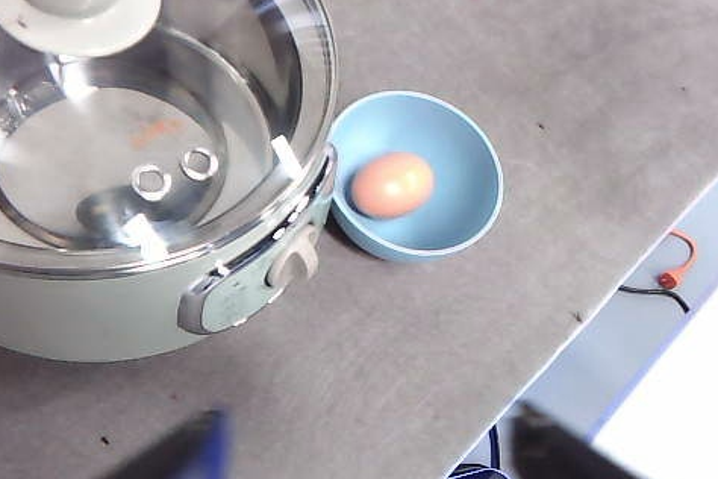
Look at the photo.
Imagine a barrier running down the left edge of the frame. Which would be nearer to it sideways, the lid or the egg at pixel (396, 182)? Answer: The lid.
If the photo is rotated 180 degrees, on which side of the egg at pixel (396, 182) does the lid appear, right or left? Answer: Right.
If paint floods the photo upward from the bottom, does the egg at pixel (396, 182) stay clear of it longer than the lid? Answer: No.
